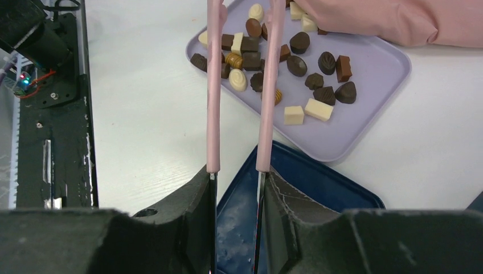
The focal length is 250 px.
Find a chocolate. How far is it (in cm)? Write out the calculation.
Pixel: (346, 92)
Opposite edges: (345, 83), (345, 103)
Size in the image = 103 - 83 = 20 px
Physical size ~ 2.8 cm
Distance from the camera = focal length * physical size / size in the image = 250 * 2.8 / 20 = 35.0 cm
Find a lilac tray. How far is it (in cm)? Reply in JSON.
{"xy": [324, 139], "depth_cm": 34.6}
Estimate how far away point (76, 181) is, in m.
0.364
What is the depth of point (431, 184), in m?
0.316
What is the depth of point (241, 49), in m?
0.390
